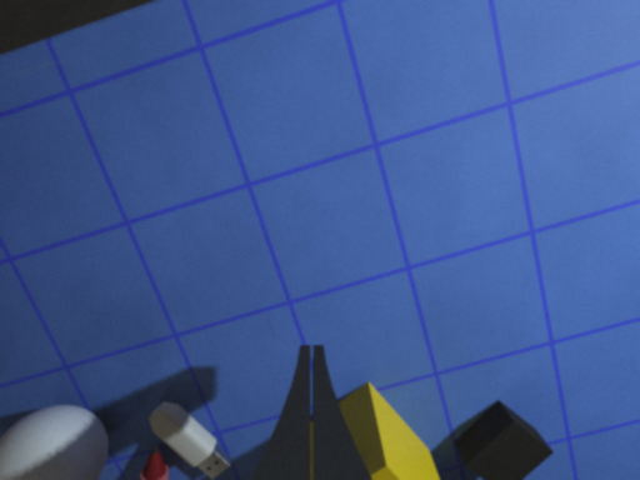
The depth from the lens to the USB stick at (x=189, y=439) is 0.175 m.
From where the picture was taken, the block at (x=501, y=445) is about 0.172 m away.
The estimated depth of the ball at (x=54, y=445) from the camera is 0.151 m.
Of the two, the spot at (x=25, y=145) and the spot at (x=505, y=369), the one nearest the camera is the spot at (x=25, y=145).
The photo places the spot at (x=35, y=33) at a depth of 0.703 m.
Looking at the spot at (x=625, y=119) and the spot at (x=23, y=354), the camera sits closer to the spot at (x=625, y=119).
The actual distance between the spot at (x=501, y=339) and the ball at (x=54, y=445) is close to 0.193 m.
